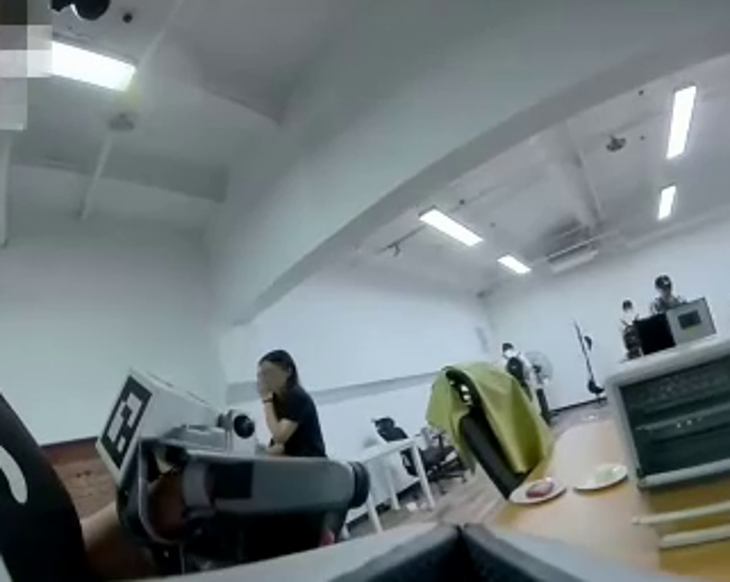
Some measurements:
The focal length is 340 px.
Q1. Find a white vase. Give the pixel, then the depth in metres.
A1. I can't see the white vase here.

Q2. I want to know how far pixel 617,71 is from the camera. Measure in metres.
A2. 1.11 m

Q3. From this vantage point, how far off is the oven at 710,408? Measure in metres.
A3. 0.42 m

